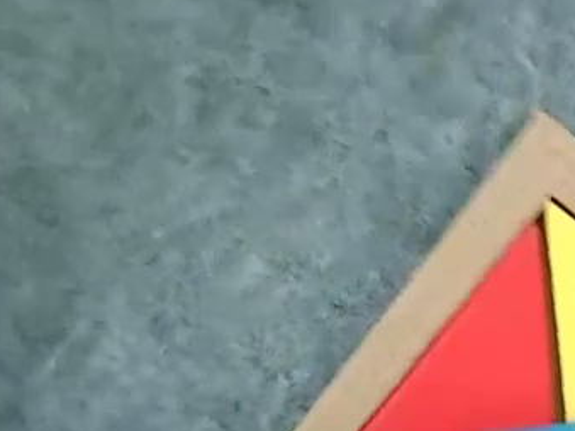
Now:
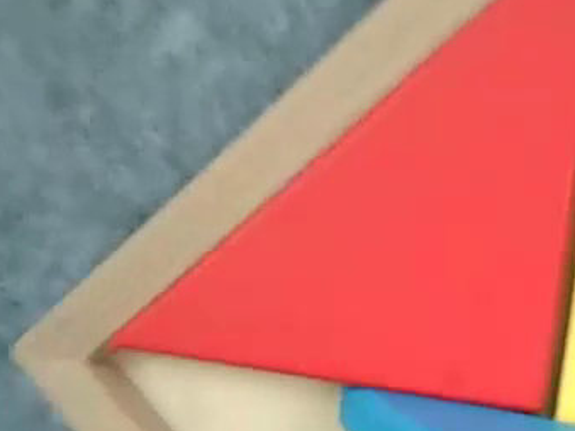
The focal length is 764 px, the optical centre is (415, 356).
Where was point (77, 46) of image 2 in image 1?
[171, 290]
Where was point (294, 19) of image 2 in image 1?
[336, 250]
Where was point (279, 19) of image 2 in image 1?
[324, 252]
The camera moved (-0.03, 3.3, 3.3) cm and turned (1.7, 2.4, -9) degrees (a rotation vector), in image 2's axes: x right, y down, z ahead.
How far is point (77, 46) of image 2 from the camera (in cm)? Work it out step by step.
In image 1: (171, 290)
Lens distortion: small
Without the rotation = (171, 290) rotated by (-1.7, -2.4, 9) degrees = (148, 272)
Disparity in y = 272 - 46 = 226 px
Pixels from centre = 272 - 356 = -84 px
Depth = (focal length × move down - pixels from centre × move ahead) / disparity = (764 × 3.3 - (-84) × 3.3) / 226 = (2521.2 - (-277.2)) / 226 = 2798.4 / 226 = 12.4 cm
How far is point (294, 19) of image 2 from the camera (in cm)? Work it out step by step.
In image 1: (336, 250)
Lens distortion: small
Without the rotation = (336, 250) rotated by (-1.7, -2.4, 9) degrees = (320, 259)
Disparity in y = 259 - 19 = 240 px
Pixels from centre = 259 - 356 = -97 px
Depth = (focal length × move down - pixels from centre × move ahead) / disparity = (764 × 3.3 - (-97) × 3.3) / 240 = (2521.2 - (-320.1)) / 240 = 2841.3 / 240 = 11.8 cm
